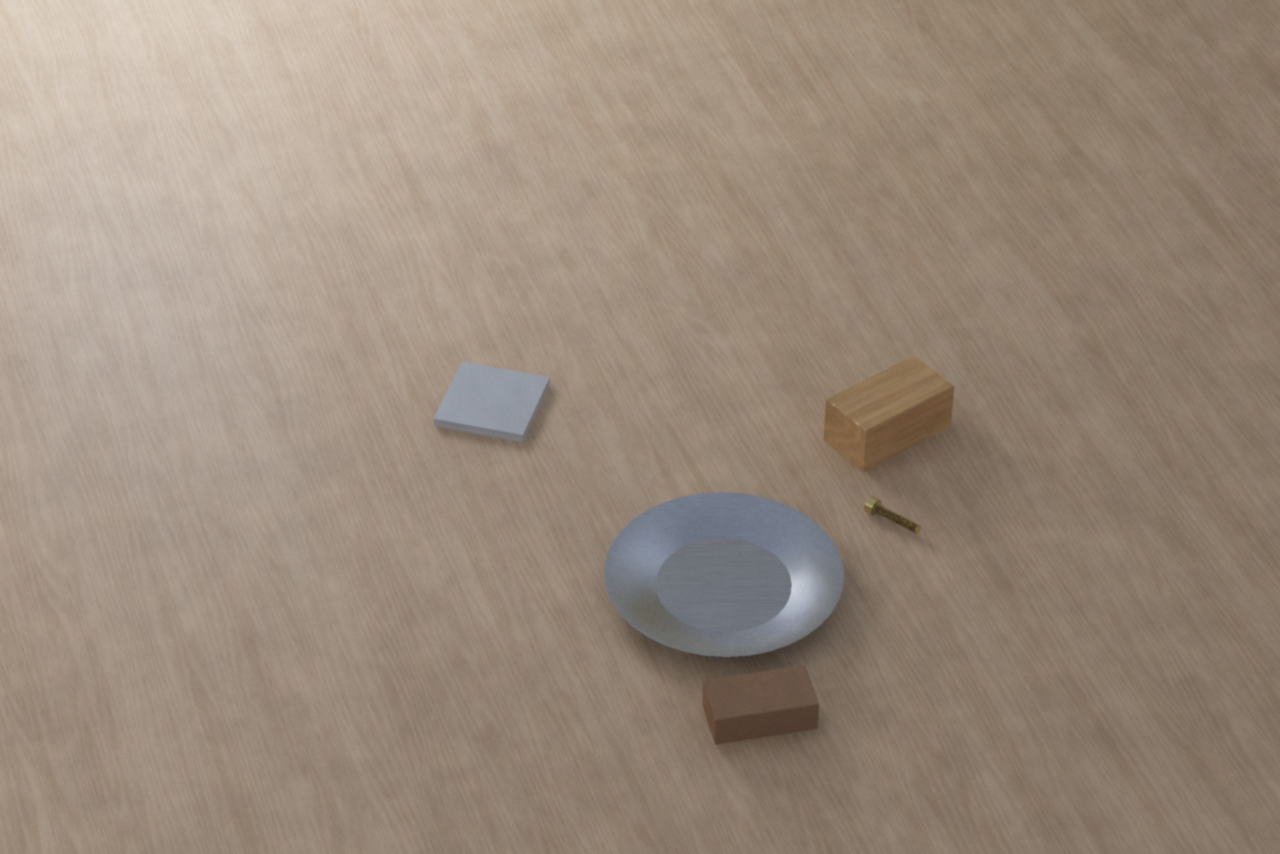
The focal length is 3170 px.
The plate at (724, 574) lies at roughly 2.61 m from the camera.
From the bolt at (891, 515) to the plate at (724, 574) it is 0.16 m.
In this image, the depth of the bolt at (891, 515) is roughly 2.65 m.
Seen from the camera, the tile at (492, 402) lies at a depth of 2.76 m.
